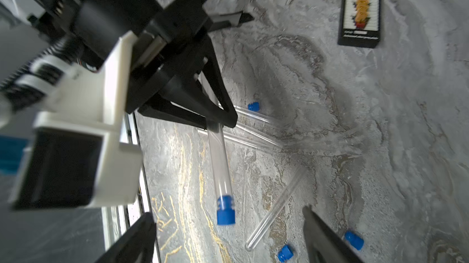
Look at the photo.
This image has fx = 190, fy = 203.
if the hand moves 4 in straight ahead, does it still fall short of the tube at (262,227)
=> Yep.
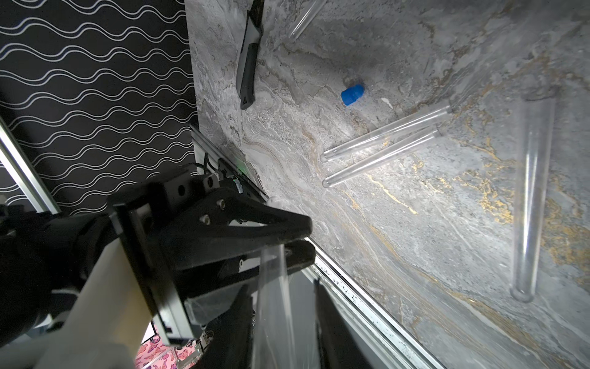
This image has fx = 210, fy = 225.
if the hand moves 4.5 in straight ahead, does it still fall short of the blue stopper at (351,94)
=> Yep.
